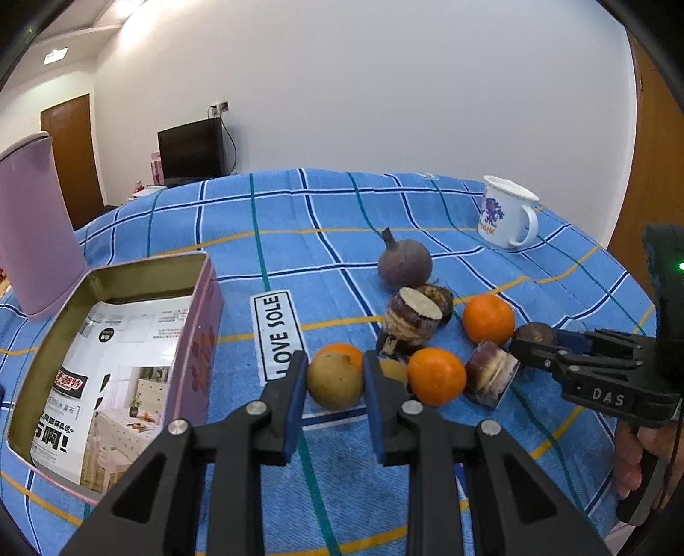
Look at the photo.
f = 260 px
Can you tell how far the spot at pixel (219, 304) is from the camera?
20.9 cm
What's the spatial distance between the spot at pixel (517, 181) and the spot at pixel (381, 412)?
139.0 cm
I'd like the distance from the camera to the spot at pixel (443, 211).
39.9 cm
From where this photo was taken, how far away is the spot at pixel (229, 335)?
19.4 cm
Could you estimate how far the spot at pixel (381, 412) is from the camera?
7.7 cm
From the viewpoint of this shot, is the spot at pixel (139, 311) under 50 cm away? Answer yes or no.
Yes
